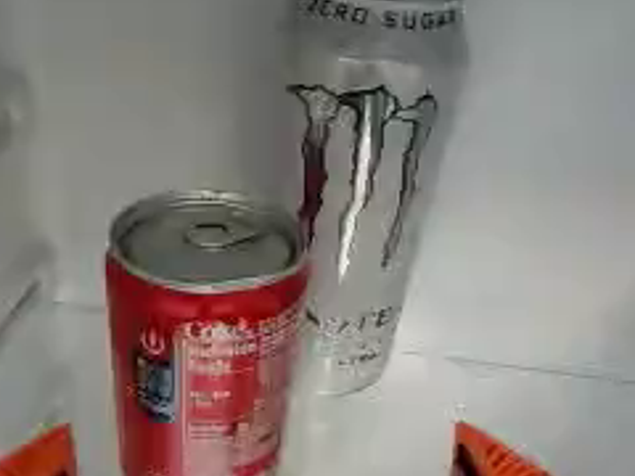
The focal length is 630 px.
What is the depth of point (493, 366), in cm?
32.1
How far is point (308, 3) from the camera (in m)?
0.189
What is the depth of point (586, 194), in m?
0.266
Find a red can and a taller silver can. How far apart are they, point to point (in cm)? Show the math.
Red can: pixel (210, 363), depth: about 16.4 cm
Taller silver can: pixel (366, 178), depth: about 20.4 cm
Difference across the image: about 7.4 cm
Depth difference = 20.4 - 16.4 = 4.0 cm
Distance = sqrt(difference across the image^2 + depth difference^2) = sqrt(7.4^2 + 4.0^2) = 8.4 cm
